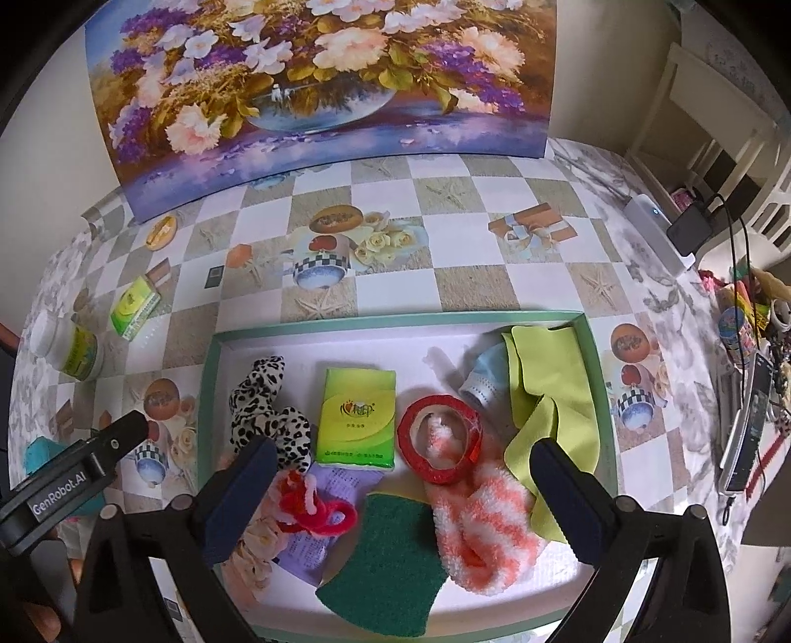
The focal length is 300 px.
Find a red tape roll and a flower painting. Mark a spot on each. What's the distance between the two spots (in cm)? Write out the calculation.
Red tape roll: pixel (429, 405), depth ≈ 19.3 cm
Flower painting: pixel (235, 114), depth ≈ 23.0 cm
Gap in the image plane ≈ 36.6 cm
Depth gap = 23.0 - 19.3 = 3.7 cm
Total distance = √(gap in the image plane² + depth gap²) = √(36.6² + 3.7²) = 36.8 cm
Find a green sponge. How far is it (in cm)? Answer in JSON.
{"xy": [385, 588], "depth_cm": 14.0}
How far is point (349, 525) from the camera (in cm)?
15.3
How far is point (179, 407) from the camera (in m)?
0.211
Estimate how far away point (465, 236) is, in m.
0.263
